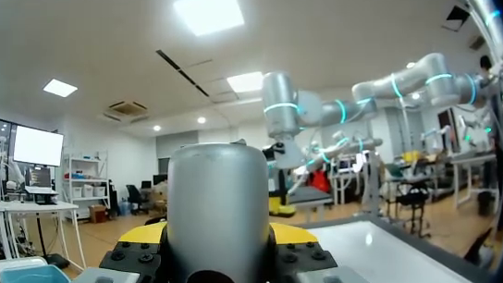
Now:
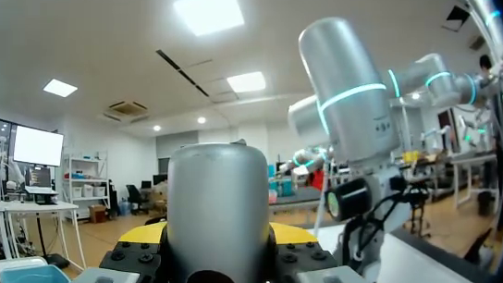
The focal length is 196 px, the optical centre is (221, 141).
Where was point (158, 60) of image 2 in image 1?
[158, 60]
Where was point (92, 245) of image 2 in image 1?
[92, 245]
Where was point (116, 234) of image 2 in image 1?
[116, 234]
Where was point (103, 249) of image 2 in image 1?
[103, 249]
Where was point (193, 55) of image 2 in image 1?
[193, 55]
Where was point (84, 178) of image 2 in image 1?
[84, 178]
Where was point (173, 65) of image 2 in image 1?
[173, 65]
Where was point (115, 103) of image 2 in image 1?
[114, 103]
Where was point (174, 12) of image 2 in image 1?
[174, 12]
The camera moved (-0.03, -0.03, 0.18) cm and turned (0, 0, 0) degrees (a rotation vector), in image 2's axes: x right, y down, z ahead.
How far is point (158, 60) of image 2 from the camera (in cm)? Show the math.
In image 1: (158, 60)
Lens distortion: too large to triangulate
Estimated depth: about 253.7 cm
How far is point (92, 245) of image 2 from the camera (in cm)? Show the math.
In image 1: (92, 245)
Lens distortion: too large to triangulate
Estimated depth: about 207.9 cm
